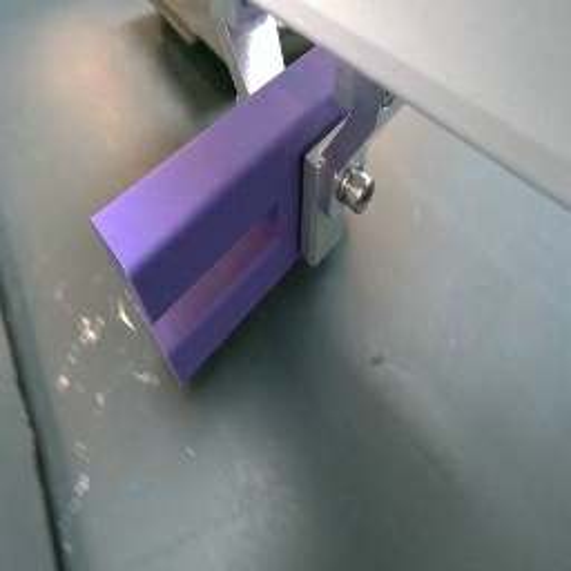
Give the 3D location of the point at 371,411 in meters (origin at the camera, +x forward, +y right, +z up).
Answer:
(0.125, 0.033, -0.034)

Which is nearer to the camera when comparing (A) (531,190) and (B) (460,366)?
(B) (460,366)

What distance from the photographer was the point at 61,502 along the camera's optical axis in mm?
116

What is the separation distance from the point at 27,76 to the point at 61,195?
10.7 cm

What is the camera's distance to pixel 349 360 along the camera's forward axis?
0.442 feet

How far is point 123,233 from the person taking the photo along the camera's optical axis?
0.315ft

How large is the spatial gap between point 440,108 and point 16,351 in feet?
0.543

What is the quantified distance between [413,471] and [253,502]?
5.4 cm

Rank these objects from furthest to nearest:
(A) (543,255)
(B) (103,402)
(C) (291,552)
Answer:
(A) (543,255), (B) (103,402), (C) (291,552)

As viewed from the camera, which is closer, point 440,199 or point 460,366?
point 460,366

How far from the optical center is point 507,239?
15.8 centimetres

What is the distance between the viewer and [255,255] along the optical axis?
136 millimetres

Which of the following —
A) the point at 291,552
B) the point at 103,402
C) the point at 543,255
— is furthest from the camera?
the point at 543,255

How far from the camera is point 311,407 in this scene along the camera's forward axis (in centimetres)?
12.7

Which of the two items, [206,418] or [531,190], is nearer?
[206,418]

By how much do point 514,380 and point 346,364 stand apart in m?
0.062

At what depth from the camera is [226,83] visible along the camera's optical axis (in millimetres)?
223

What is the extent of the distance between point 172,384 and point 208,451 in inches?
0.98

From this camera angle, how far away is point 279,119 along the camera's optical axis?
118mm

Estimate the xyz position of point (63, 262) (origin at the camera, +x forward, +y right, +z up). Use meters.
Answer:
(0.163, -0.102, 0.008)

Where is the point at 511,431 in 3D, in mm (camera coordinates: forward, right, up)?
(120, 81, -38)

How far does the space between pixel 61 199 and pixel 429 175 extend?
19.3cm

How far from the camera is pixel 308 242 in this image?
0.145 meters
